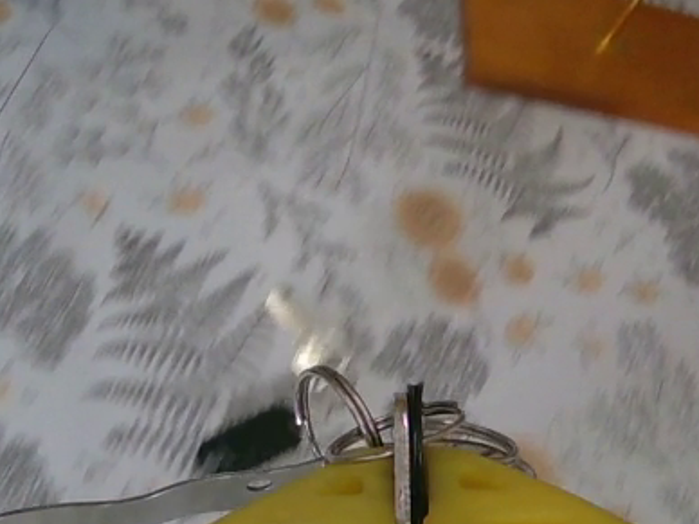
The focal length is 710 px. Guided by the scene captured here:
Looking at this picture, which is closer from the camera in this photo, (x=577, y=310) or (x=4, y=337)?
(x=4, y=337)

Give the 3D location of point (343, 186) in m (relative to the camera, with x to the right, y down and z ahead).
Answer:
(-0.003, -0.042, 0.392)

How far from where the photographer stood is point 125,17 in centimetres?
42.3

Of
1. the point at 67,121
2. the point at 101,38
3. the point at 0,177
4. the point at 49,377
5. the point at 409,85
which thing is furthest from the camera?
the point at 409,85

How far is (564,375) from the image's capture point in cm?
36.0

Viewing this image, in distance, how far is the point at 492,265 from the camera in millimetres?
385

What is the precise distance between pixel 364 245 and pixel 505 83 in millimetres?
161

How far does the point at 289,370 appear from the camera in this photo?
1.091 ft

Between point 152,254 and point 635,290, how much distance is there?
265 millimetres

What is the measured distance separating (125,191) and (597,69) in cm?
31.8

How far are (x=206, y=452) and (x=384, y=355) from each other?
0.094 m

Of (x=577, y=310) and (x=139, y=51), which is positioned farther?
(x=139, y=51)

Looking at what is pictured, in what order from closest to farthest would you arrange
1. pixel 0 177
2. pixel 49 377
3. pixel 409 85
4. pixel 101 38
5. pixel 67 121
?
pixel 49 377, pixel 0 177, pixel 67 121, pixel 101 38, pixel 409 85

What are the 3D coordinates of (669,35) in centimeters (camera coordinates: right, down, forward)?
(24.1, -17.1, 50.5)

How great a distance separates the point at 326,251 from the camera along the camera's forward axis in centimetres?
36.9

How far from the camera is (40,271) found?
332mm

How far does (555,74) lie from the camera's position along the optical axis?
455 mm

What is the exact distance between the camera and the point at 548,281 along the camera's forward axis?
388 millimetres

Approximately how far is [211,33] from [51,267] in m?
0.181

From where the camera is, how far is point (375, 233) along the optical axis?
381 mm

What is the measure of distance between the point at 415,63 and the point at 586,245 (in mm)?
162

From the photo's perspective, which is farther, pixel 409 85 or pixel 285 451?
pixel 409 85

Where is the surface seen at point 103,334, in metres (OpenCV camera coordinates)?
(-0.109, 0.032, 0.324)
